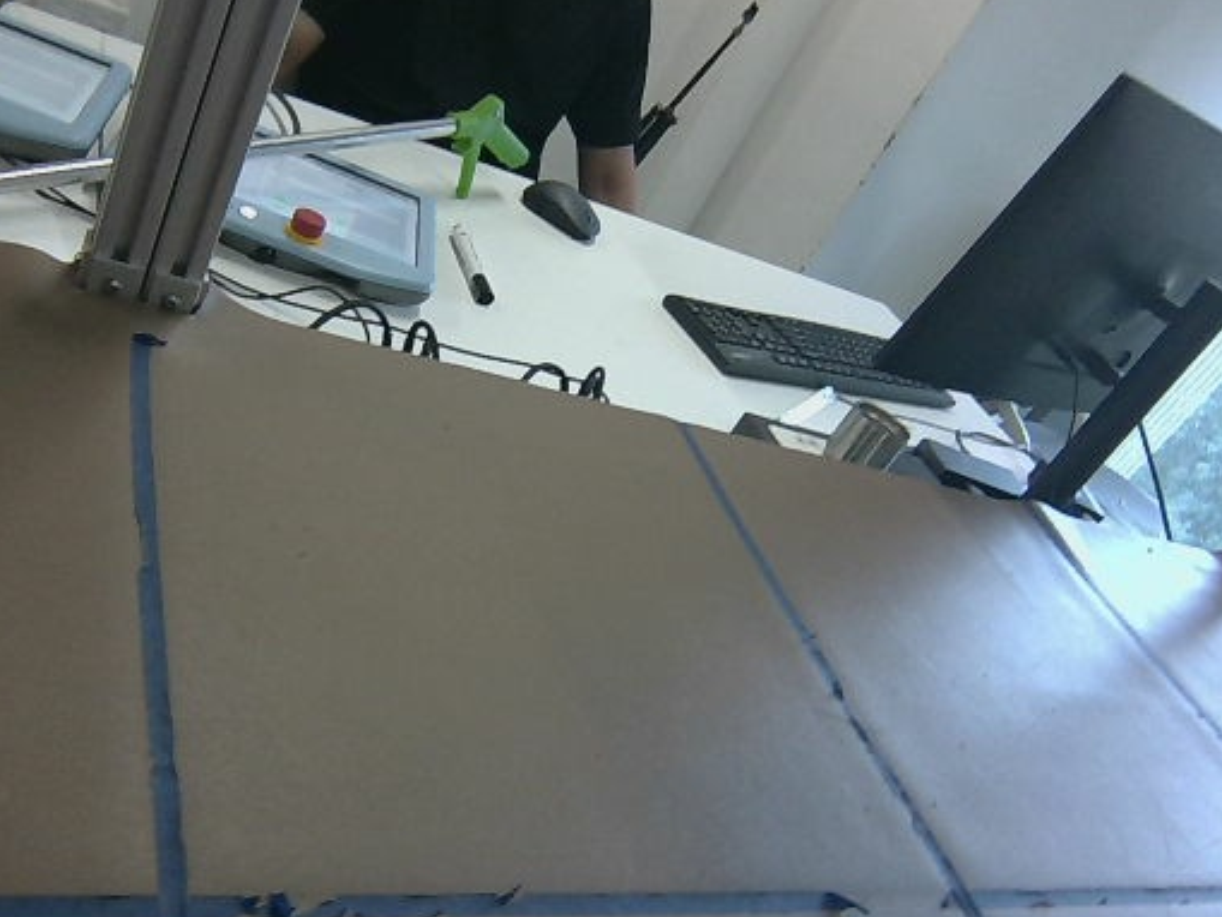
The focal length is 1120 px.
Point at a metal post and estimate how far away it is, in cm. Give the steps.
Pixel: (193, 99)
Opposite edges: (137, 75), (257, 116)
Span in the image = √((257 - 137)² + (116 - 75)²) = 127 px
True span ≈ 6.1 cm
Depth = focal length · true span / span in the image = 1120 · 6.1 / 127 = 53.8 cm
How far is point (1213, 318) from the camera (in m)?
1.09
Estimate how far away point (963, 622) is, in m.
0.80
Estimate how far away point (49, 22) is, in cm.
109.4
